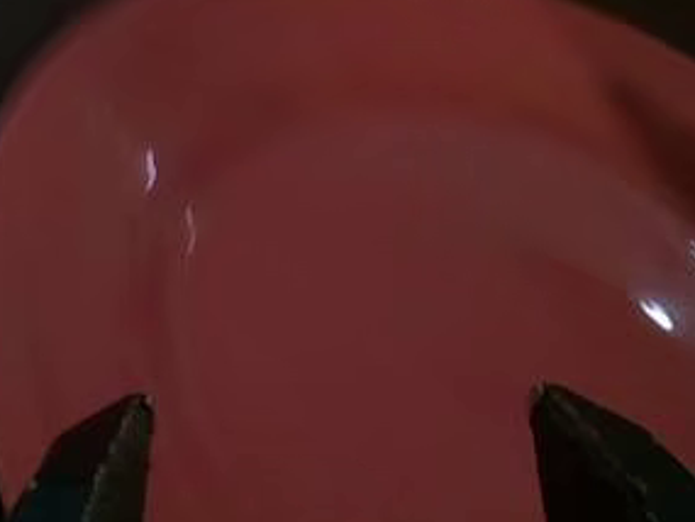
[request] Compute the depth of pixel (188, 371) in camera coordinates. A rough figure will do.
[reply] 158 mm.
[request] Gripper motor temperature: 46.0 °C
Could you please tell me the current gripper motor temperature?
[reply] The gripper motor temperature is 46.0 °C.
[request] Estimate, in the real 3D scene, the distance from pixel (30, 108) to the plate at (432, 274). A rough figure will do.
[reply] 90 mm.
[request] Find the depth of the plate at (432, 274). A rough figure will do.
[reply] 210 mm.
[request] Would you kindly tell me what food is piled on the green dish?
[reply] The dish is red and empty.
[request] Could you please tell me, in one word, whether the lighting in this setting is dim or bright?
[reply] Dim.
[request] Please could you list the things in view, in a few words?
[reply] A round, shiny dish and two dark gripper fingers.
